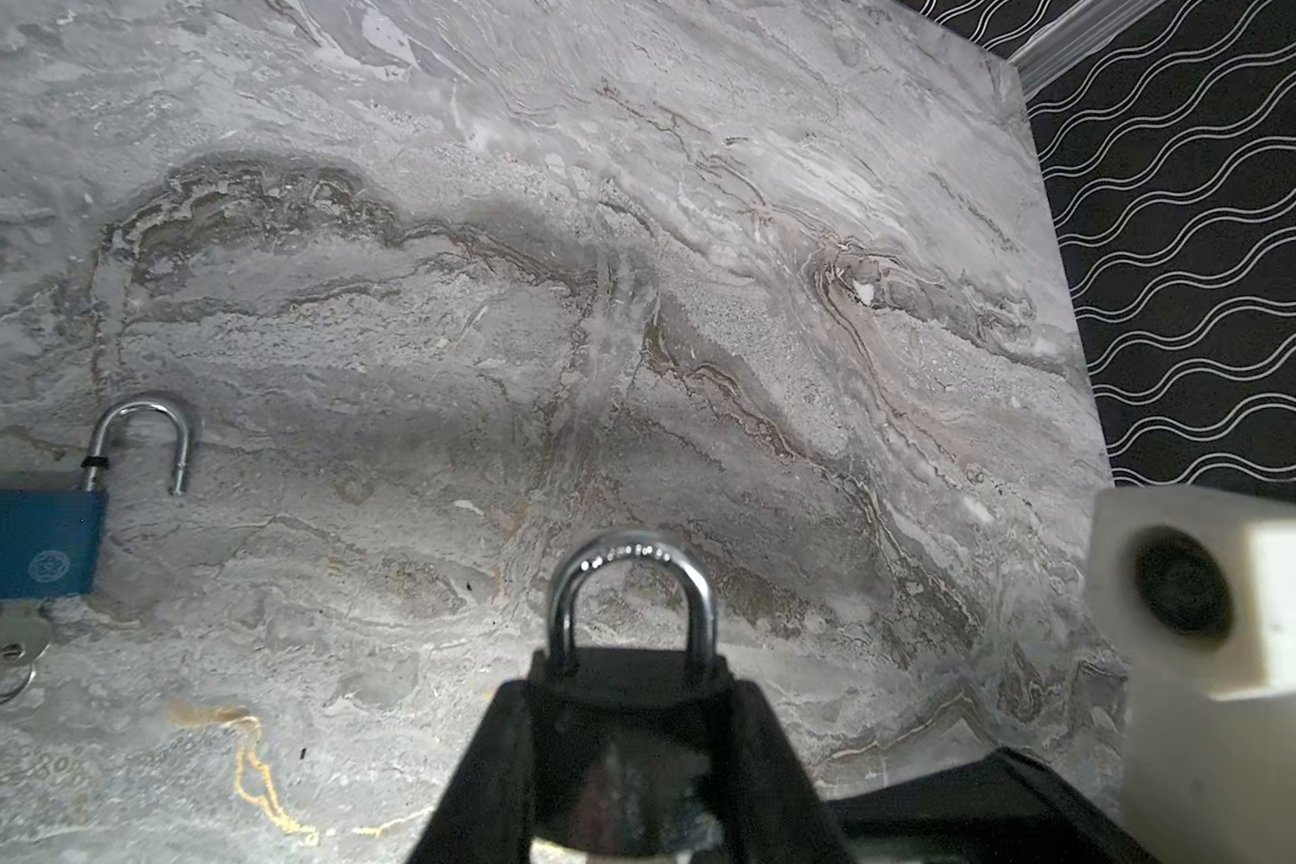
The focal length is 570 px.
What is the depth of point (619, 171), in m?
0.36
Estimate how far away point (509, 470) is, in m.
0.29
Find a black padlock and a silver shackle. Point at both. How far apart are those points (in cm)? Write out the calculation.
Black padlock: pixel (628, 711), depth ≈ 8.1 cm
Silver shackle: pixel (628, 543), depth ≈ 8.4 cm
Gap in the image plane ≈ 2.2 cm
Depth gap = 8.4 - 8.1 = 0.3 cm
Distance = sqrt(gap in the image plane^2 + depth gap^2) = sqrt(2.2^2 + 0.3^2) = 2.2 cm
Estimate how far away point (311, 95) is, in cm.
28.8
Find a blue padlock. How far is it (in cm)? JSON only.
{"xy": [27, 536], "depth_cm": 19.7}
